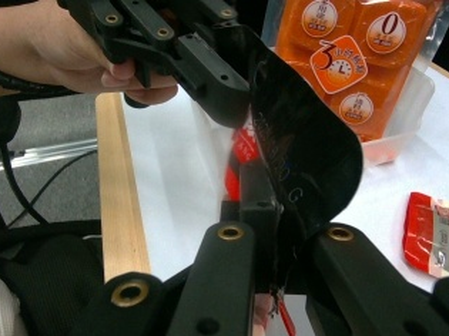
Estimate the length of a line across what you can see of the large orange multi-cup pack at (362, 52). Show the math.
True span ≈ 14.9 cm
Edges: (280, 16), (408, 73)
Apparent span = √((408 − 280)² + (73 − 16)²) = 140 px
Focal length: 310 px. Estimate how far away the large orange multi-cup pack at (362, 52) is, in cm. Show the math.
Distance = focal length × true span ÷ apparent span = 310 × 14.9 ÷ 140 = 33.0 cm
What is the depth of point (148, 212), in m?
0.309
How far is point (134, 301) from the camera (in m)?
0.056
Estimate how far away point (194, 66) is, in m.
0.131
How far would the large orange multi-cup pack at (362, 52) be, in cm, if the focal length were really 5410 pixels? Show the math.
Distance = focal length × true span ÷ apparent span = 5410 × 14.9 ÷ 140 = 575.8 cm
